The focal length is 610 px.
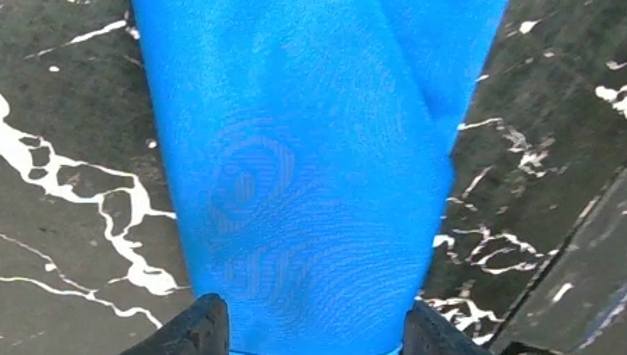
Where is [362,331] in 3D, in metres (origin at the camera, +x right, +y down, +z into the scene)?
(0.020, 0.064, 0.244)

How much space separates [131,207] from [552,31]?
0.587 ft

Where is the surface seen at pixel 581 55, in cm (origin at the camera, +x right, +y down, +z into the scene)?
(11.3, -5.1, 25.7)

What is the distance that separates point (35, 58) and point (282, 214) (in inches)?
3.67

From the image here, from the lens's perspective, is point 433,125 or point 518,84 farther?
point 518,84

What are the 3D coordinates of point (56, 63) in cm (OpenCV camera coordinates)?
(-8.1, -3.5, 19.5)

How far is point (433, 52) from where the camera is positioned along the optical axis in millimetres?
217

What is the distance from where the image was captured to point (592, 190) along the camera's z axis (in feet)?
0.97

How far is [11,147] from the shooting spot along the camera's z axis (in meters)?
0.20

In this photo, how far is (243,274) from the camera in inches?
8.66

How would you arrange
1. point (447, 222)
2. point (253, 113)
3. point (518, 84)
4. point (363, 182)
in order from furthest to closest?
point (447, 222), point (518, 84), point (363, 182), point (253, 113)

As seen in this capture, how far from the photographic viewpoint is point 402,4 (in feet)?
0.66

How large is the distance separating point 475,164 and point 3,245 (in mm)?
191

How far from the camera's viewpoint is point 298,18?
183mm

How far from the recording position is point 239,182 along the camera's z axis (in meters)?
0.20

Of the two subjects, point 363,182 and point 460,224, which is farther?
point 460,224

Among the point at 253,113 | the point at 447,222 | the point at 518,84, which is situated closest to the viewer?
the point at 253,113

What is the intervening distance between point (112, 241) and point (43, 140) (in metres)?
0.04

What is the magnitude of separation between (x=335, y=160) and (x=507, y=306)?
16.1 cm

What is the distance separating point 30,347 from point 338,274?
126 millimetres

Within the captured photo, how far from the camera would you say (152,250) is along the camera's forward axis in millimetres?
234

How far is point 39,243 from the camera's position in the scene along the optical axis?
0.22m

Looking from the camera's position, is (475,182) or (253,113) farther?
(475,182)
